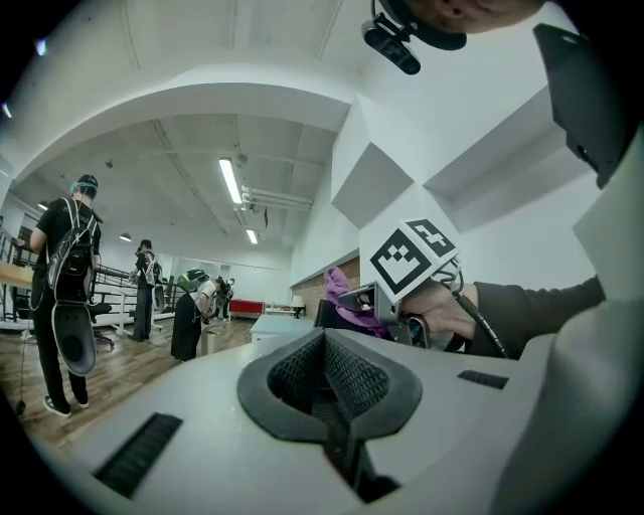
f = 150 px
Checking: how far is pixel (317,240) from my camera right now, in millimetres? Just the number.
2047
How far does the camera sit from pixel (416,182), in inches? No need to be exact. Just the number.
18
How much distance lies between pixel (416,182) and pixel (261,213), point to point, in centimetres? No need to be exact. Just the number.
345
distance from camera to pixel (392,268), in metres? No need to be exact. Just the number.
0.16
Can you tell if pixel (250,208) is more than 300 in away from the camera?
no
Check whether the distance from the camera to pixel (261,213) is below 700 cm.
yes
